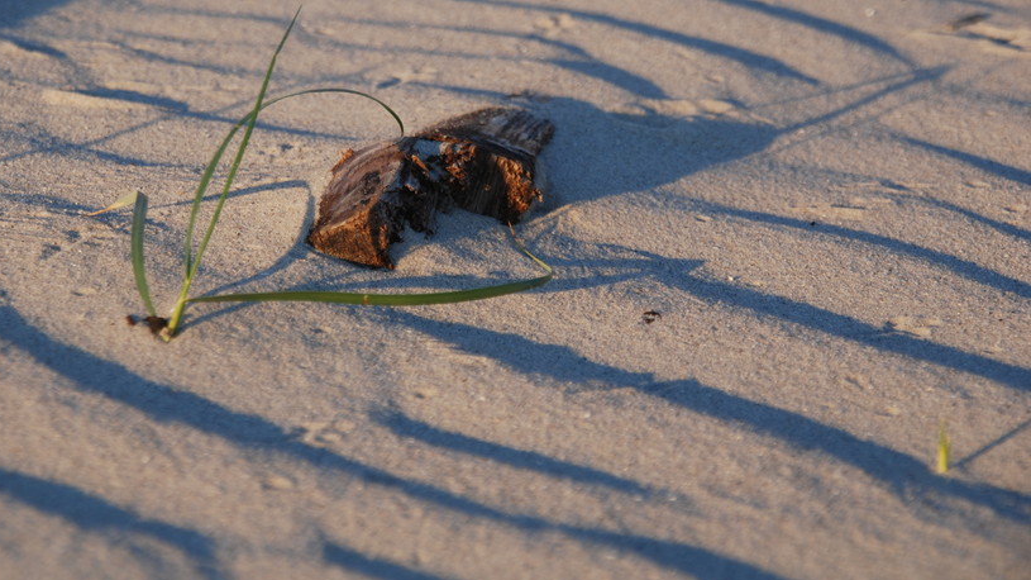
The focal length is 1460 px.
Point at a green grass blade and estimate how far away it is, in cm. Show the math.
Pixel: (227, 184)
Edge pixels: (166, 331), (300, 6)
Apparent size = √((300 − 166)² + (331 − 6)²) = 352 px
Physical size ≈ 14.7 cm
Distance from the camera = focal length × physical size / apparent size = 1460 × 14.7 / 352 = 61.0 cm
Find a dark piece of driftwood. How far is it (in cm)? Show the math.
Pixel: (430, 182)
Edge pixels: (306, 238), (554, 129)
Apparent size = √((554 − 306)² + (238 − 129)²) = 271 px
Physical size ≈ 12.3 cm
Distance from the camera = focal length × physical size / apparent size = 1460 × 12.3 / 271 = 66.3 cm
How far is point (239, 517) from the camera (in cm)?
51.4
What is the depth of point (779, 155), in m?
0.756
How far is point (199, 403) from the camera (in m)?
0.561
